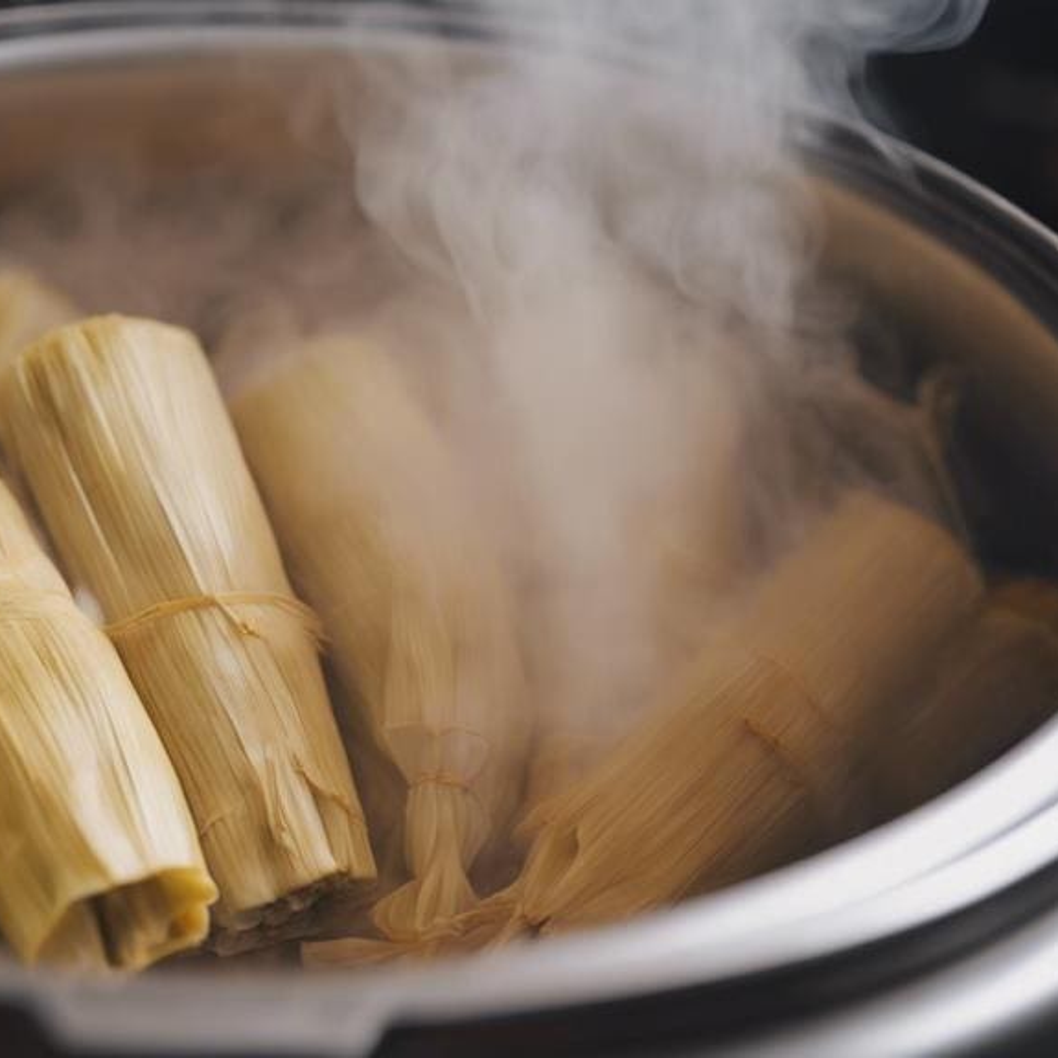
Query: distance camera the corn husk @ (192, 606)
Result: Along the camera's viewing axis, the corn husk @ (192, 606) is 20.7 inches out.
